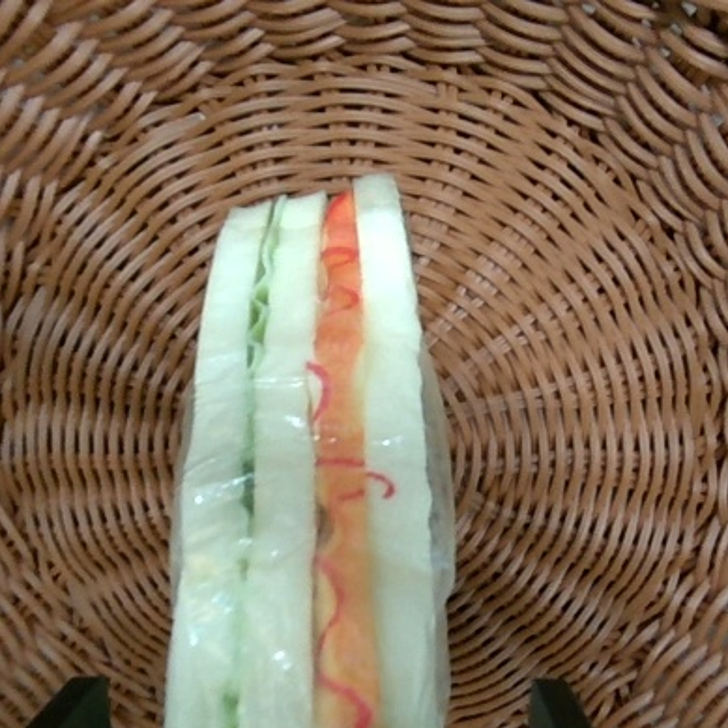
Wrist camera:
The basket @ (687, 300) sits 14.6 cm from the gripper's fingertips.
